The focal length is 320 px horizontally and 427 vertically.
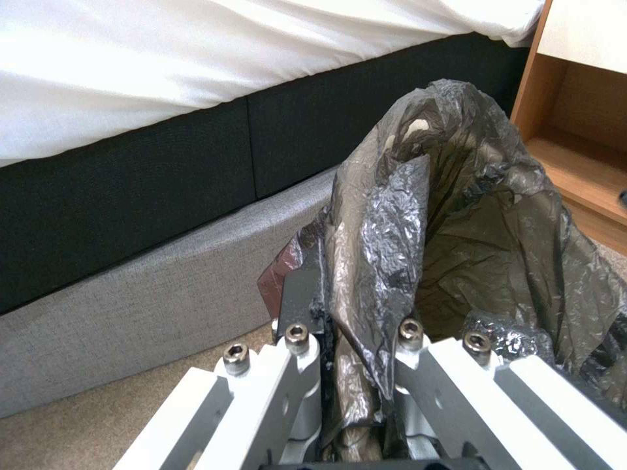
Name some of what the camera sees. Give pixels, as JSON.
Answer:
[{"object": "trash bin", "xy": [470, 221]}]

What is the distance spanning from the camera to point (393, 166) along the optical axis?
0.472ft

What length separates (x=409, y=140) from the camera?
14.9cm

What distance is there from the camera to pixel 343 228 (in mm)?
128

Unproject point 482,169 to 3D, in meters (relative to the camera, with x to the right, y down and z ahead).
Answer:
(0.093, -0.029, 0.174)

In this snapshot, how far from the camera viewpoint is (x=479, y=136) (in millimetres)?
167

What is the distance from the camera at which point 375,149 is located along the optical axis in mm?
147

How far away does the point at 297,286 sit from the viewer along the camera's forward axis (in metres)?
0.123

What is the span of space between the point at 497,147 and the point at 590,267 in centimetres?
7.1

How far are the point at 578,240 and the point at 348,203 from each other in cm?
13.7

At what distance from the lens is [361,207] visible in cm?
13.1

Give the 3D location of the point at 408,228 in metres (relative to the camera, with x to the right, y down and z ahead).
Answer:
(0.038, -0.003, 0.125)

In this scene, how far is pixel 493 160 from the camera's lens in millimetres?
173
